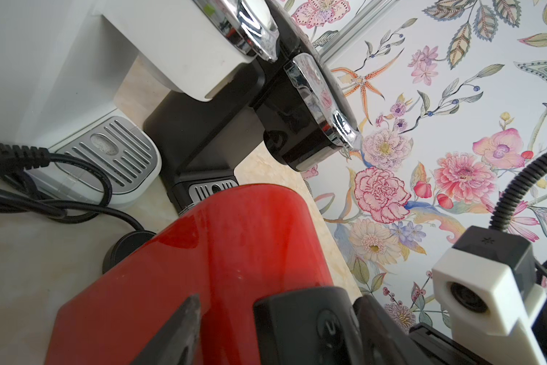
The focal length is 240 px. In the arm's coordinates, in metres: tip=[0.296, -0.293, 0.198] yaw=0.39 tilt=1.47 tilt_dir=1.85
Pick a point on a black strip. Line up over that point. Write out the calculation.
Black strip: at (297, 336)
Going straight down, the gripper lands at: (281, 310)
Gap right in the picture ≈ 0.000 m
Gap up in the picture ≈ -0.012 m
Picture right, in the arm's axes = (cos(yaw), sin(yaw)) = (cos(0.39), sin(0.39)) = (0.925, 0.380)
Picture up, in the arm's axes = (-sin(yaw), cos(yaw)) = (-0.380, 0.925)
Move = gap right · picture right + gap up · picture up = 0.000 · (0.925, 0.380) + (-0.012) · (-0.380, 0.925) = (0.005, -0.011) m
Goal = tip + move = (0.296, -0.293) + (0.005, -0.011) = (0.301, -0.304) m
Length of the move = √(0.005² + (-0.011)²) = 0.012 m
Lined up before moving (within 0.02 m)? 0.012 < 0.02, so yes
